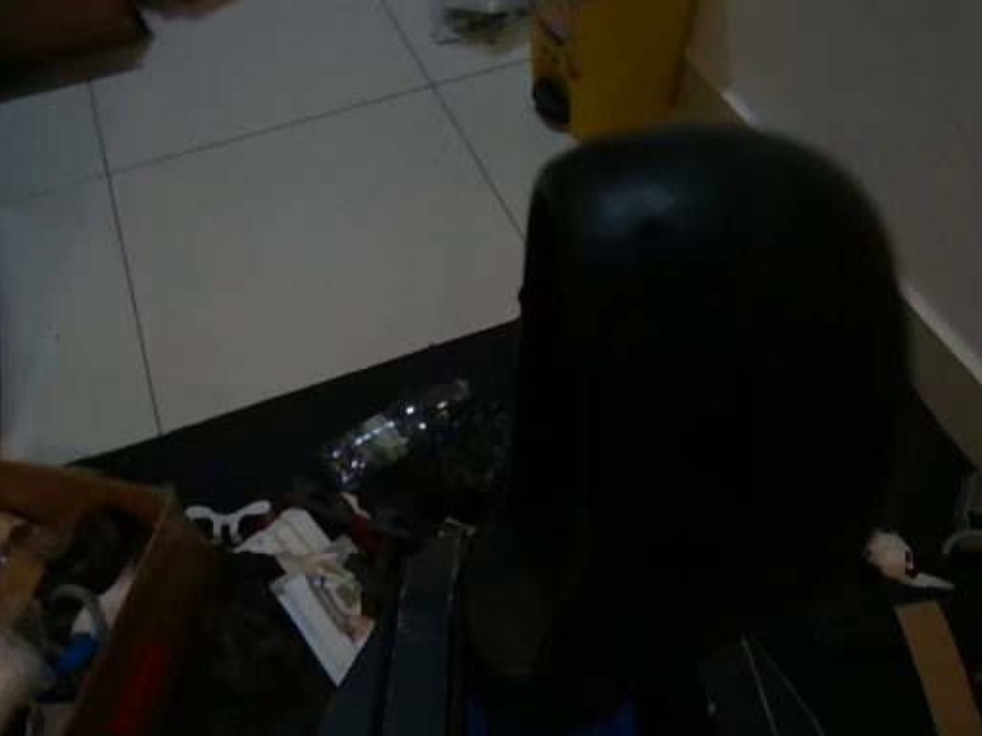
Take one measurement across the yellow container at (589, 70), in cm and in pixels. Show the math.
Real span ≈ 19.8 cm
Edges: (533, 70), (679, 70)
Span in the image = 679 − 533 = 146 px
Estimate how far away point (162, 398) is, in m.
0.85
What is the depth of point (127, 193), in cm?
100.5
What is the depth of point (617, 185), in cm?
5.2
